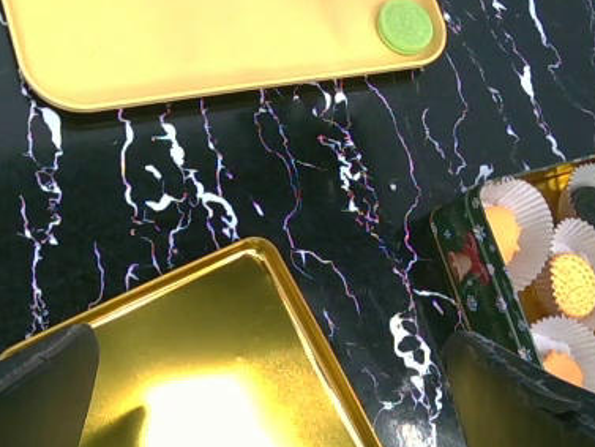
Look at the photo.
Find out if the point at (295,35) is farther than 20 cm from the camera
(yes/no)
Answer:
Yes.
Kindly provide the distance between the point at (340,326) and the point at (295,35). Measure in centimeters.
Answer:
approx 20.6 cm
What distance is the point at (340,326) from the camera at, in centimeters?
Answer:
That's 39.1 cm.
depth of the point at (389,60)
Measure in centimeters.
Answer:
It's 46.5 cm away.
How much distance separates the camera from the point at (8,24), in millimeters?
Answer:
Its depth is about 360 mm.
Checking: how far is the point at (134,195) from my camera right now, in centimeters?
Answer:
Somewhere near 36.9 cm.
